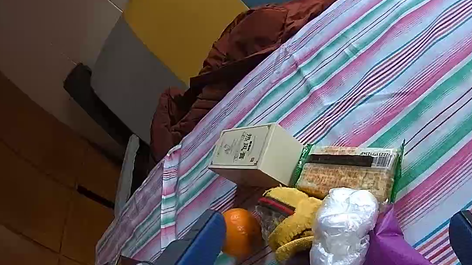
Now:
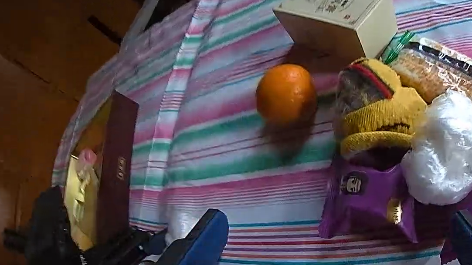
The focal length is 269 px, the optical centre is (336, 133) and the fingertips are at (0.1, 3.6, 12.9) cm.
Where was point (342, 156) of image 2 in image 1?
out of view
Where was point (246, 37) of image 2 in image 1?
[205, 189]
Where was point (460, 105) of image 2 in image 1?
[341, 199]
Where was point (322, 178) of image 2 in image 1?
out of view
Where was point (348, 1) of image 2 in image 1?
[250, 145]
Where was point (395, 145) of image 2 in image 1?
[307, 247]
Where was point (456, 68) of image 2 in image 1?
[342, 164]
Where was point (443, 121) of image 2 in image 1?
[321, 222]
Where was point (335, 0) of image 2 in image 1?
[243, 147]
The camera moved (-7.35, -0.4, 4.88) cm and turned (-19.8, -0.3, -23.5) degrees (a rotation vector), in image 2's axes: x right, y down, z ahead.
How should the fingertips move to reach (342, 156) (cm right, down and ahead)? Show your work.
Same point in image 1: out of view, so can't triangulate
Depth by eye ~ 17.1 cm
Right of the camera = (x - centre x) * depth / focal length = (342 - 336) * 17.1 / 269 = 0.4 cm
Down from the camera = (y - centre y) * depth / focal length = (156 - 133) * 17.1 / 269 = 1.5 cm
Offset = (right, down, depth) - fingertips = (0.4, 1.5, 17.1) - (0.1, 3.6, 12.9) = (0.3, -2.1, 4.2) cm
Between the fingers? no
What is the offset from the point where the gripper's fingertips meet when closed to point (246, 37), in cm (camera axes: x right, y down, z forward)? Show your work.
Same point in image 1: (205, 189)
Lens distortion: too large to triangulate
Depth by eye ~ 30.3 cm
Right of the camera ~ -11.2 cm
Down from the camera ~ -11.9 cm
Offset = (right, down, depth) - fingertips = (-11.2, -11.9, 30.3) - (0.1, 3.6, 12.9) = (-11.3, -15.5, 17.4) cm
Between the fingers? no
